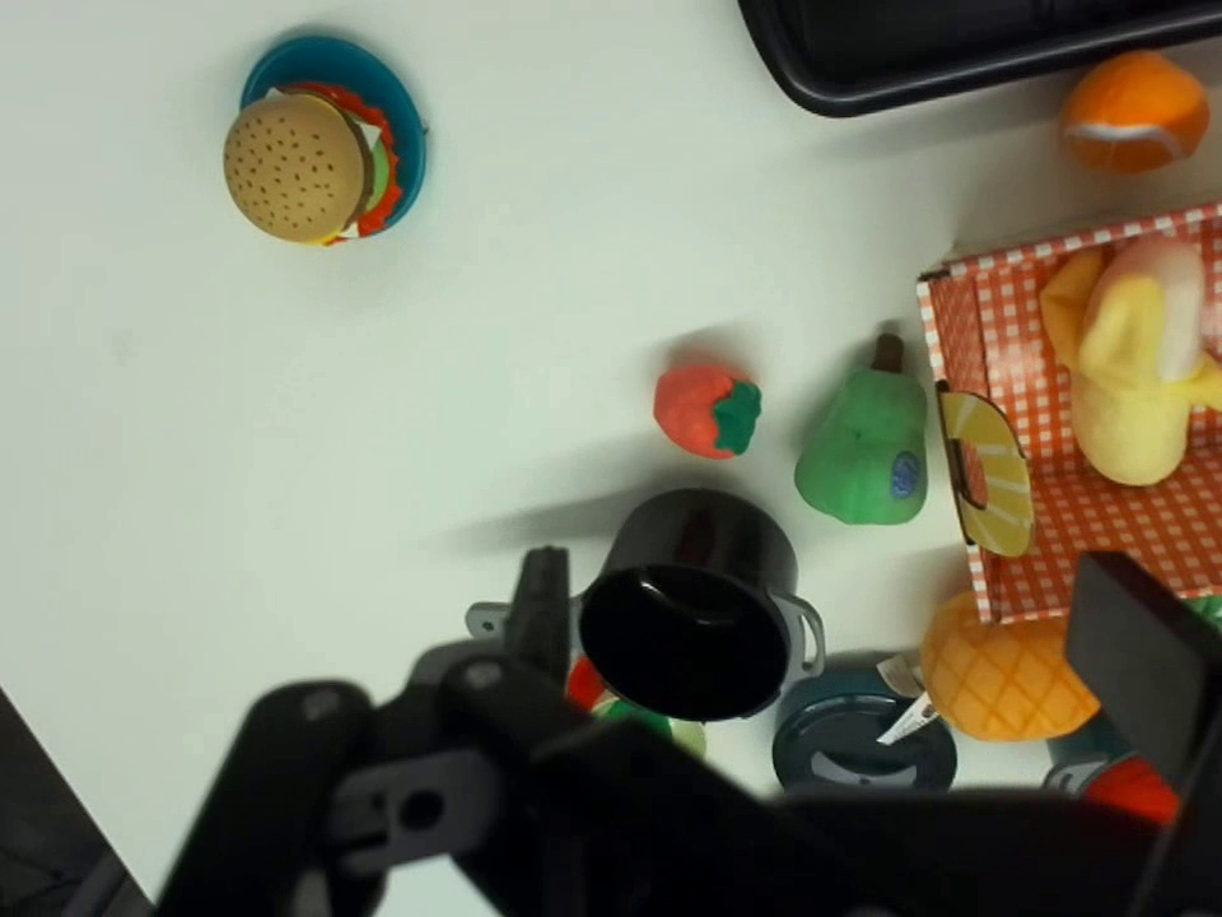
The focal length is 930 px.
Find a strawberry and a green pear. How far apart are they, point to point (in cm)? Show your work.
Strawberry: pixel (704, 410), depth ≈ 47.9 cm
Green pear: pixel (867, 446), depth ≈ 46.6 cm
Gap in the image plane ≈ 8.2 cm
Depth gap = 47.9 - 46.6 = 1.3 cm
Total distance = √(gap in the image plane² + depth gap²) = √(8.2² + 1.3²) = 8.3 cm
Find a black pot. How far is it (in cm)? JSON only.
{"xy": [689, 611], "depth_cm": 58.6}
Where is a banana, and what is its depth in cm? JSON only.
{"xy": [1134, 395], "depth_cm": 41.5}
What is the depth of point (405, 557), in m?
0.620
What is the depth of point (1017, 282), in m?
0.461
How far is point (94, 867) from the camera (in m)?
2.386
